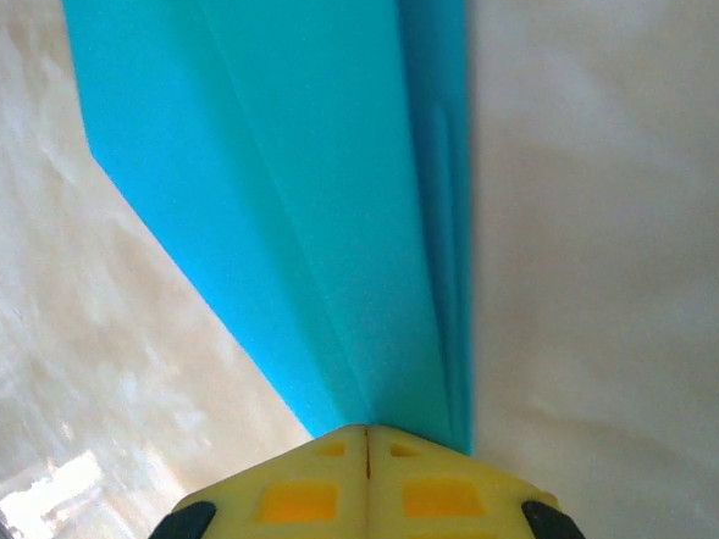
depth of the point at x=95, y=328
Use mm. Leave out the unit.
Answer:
149
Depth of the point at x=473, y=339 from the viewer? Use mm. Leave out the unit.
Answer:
76
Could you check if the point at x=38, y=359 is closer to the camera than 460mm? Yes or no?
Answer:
Yes
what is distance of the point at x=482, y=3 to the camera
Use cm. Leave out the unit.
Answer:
6.2
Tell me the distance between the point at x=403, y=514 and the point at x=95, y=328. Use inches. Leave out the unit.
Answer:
4.9
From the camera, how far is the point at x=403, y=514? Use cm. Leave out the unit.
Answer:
6.2
